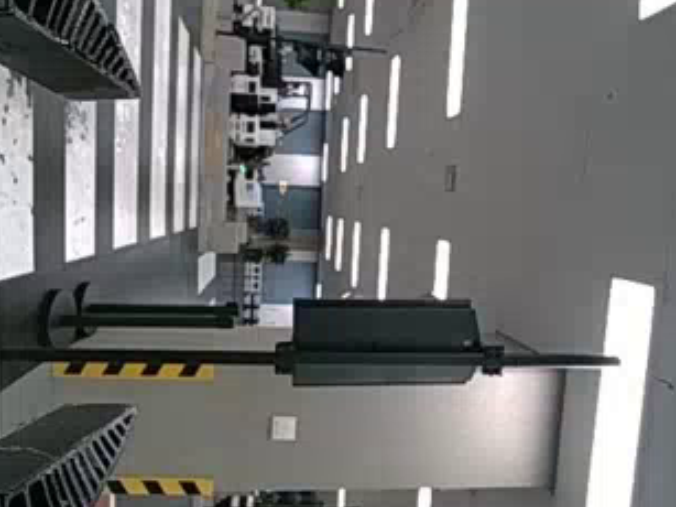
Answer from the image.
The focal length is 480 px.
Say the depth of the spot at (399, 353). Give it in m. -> 1.72
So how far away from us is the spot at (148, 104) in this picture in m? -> 3.77
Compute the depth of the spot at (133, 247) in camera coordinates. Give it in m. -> 3.48
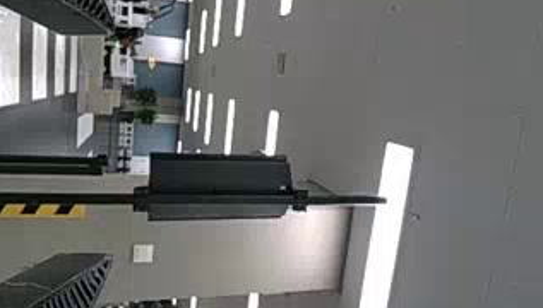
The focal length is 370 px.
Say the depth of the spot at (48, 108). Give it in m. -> 4.13
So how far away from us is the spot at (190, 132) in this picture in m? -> 10.08
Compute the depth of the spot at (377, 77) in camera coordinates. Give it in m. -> 2.65
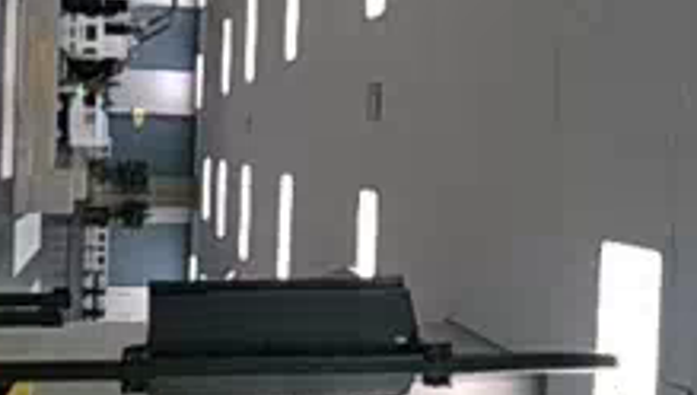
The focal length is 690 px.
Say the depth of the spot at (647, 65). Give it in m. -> 2.33
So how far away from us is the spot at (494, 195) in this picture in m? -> 3.18
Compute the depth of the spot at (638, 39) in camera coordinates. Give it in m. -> 2.37
